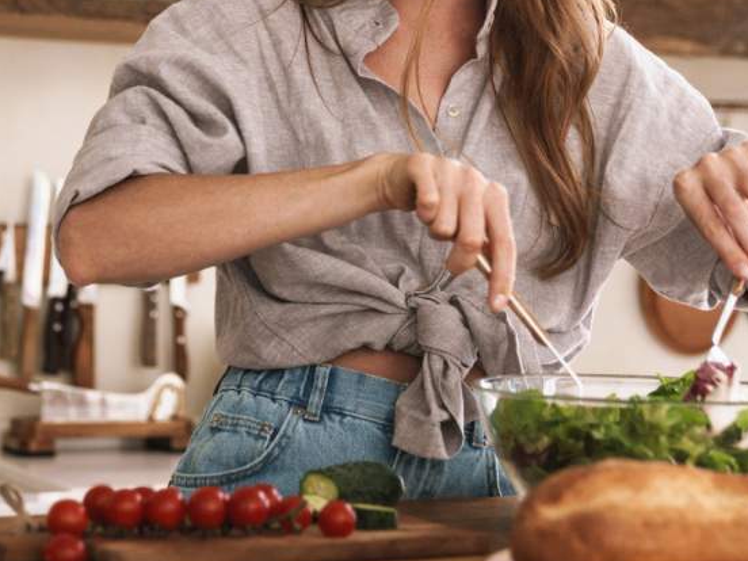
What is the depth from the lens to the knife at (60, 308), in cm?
298.2
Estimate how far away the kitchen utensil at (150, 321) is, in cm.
303.3
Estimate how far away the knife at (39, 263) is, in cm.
295.1
